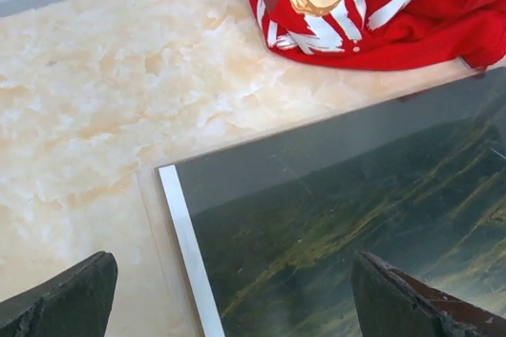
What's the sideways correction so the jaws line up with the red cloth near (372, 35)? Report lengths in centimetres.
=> right: 10.2
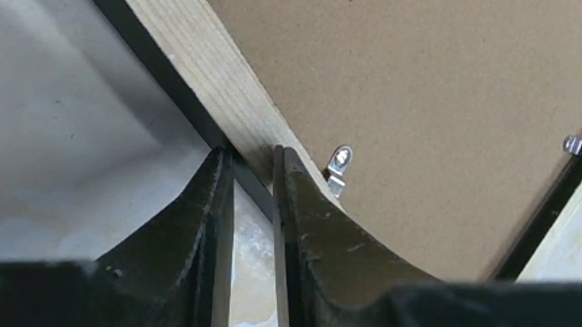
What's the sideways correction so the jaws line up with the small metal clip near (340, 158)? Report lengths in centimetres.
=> right: 2.8
